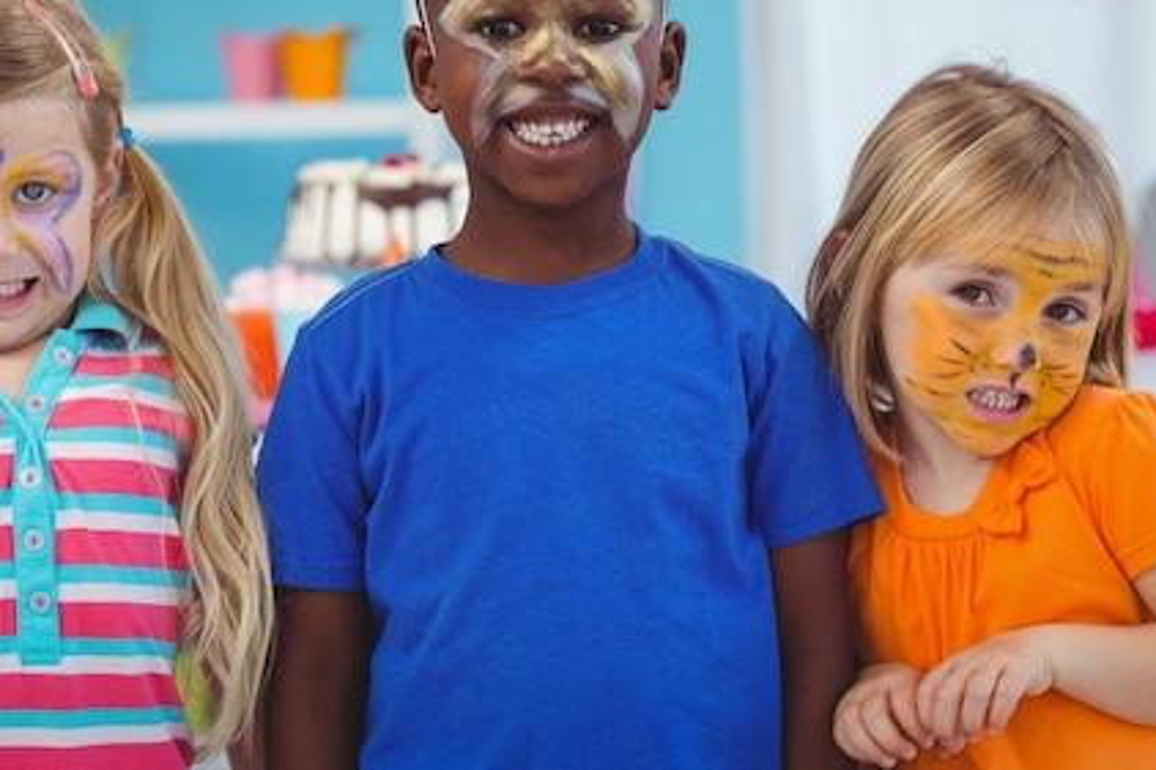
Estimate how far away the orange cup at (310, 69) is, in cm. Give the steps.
Endpoints: (317, 30), (316, 102)
Physical size ≈ 12.0 cm
Size in pixels = √((317 − 316)² + (102 − 30)²) = 72 px
Focal length ≈ 2040 px
Distance = focal length × physical size / size in pixels = 2040 × 12.0 / 72 = 340.0 cm
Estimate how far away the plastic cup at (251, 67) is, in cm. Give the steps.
Endpoints: (251, 33), (251, 102)
Physical size ≈ 11.8 cm
Size in pixels = 102 − 33 = 69 px
Distance = focal length × physical size / size in pixels = 2040 × 11.8 / 69 = 348.9 cm
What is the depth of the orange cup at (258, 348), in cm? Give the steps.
Endpoints: (248, 307), (272, 398)
Physical size ≈ 8.0 cm
Size in pixels = √((272 − 248)² + (398 − 307)²) = 94 px
Distance = focal length × physical size / size in pixels = 2040 × 8.0 / 94 = 173.6 cm
